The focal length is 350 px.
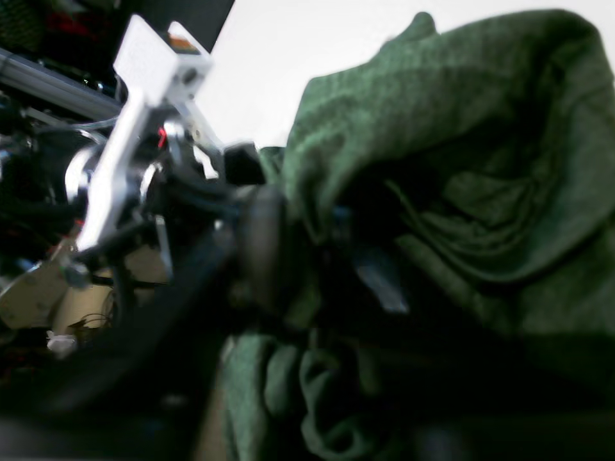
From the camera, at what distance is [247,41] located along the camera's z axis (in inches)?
12.55

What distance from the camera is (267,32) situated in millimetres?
296

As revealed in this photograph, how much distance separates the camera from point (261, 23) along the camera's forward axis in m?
0.31

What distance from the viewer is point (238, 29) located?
33.6 cm

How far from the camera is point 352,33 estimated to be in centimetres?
22.1

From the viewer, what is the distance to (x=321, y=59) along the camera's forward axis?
0.24 meters

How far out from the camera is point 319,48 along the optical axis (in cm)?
24.2

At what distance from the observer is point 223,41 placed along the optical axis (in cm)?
35.5

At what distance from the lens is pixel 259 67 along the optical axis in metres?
0.29
